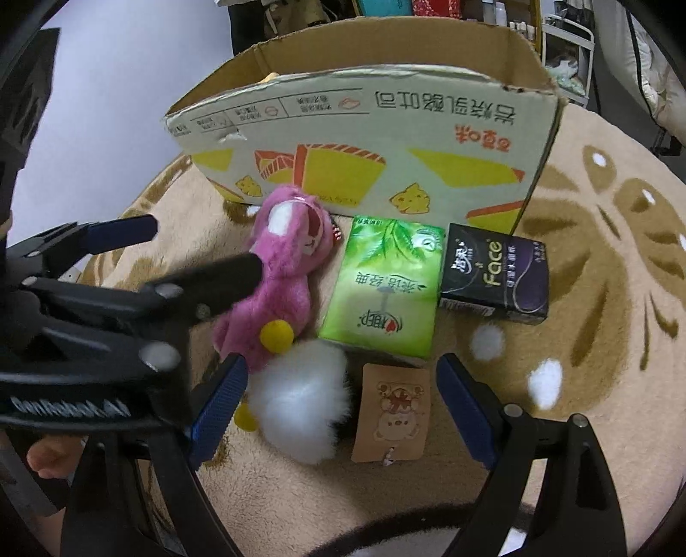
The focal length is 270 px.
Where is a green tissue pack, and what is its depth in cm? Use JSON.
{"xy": [384, 298], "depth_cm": 12.4}
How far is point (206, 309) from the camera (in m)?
0.074
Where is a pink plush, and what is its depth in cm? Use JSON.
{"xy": [291, 236], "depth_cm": 12.2}
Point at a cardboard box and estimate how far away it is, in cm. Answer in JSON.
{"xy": [429, 121], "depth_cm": 8.9}
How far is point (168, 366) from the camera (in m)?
0.042
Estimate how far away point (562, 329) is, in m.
0.116
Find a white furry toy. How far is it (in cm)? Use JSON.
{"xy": [299, 397], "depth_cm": 10.6}
